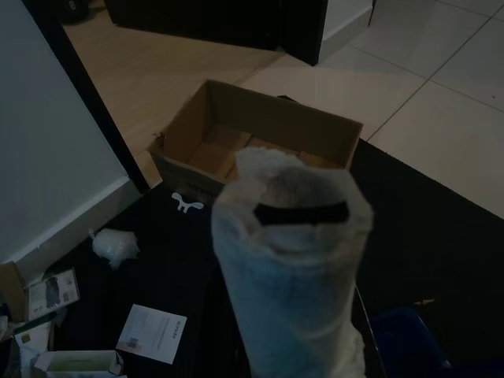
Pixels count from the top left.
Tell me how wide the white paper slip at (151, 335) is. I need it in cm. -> around 12.4 centimeters
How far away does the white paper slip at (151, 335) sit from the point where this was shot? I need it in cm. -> around 66.1 centimeters
